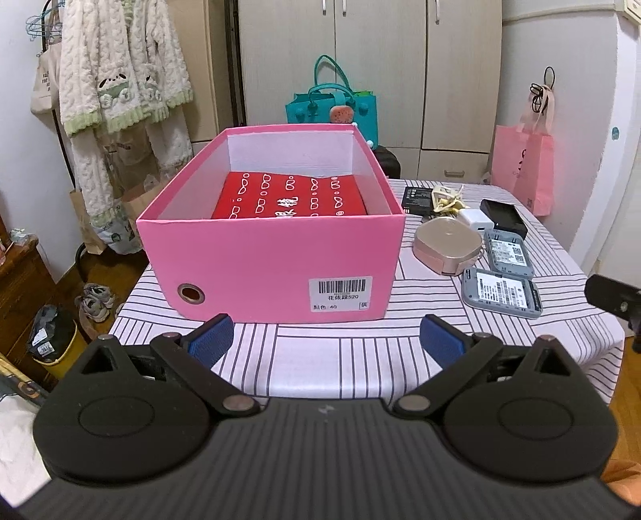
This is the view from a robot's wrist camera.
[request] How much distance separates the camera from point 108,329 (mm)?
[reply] 1027 millimetres
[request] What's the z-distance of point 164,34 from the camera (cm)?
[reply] 81 centimetres
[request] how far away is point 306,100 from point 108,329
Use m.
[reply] 1.26 metres
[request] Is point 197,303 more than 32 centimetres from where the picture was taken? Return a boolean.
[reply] false
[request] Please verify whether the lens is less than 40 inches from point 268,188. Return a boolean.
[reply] true
